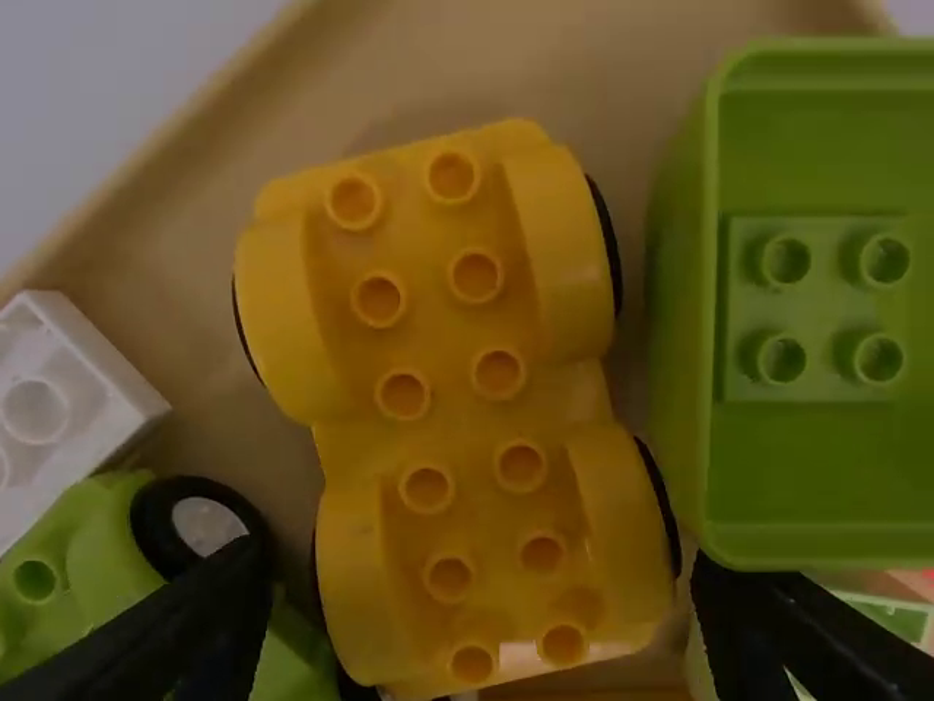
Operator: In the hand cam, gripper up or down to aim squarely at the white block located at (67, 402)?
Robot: Up
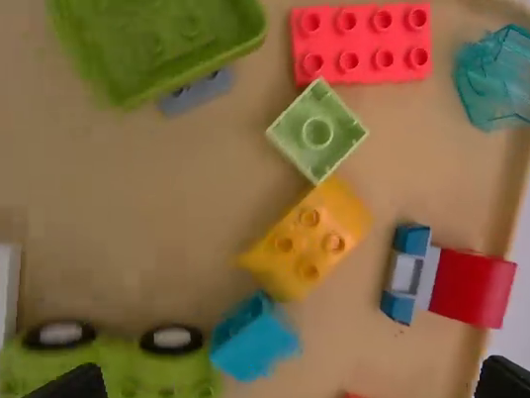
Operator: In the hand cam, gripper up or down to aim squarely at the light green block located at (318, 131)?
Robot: Up
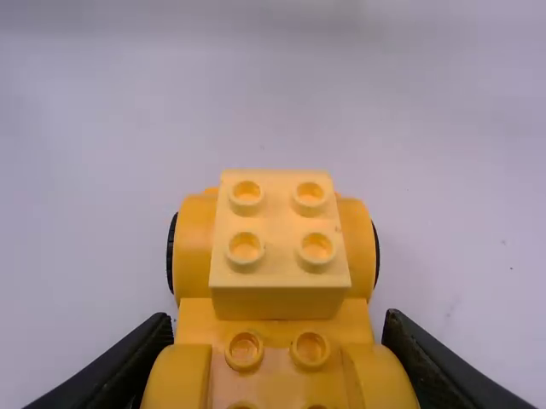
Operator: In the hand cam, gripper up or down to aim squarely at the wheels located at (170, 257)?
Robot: Up
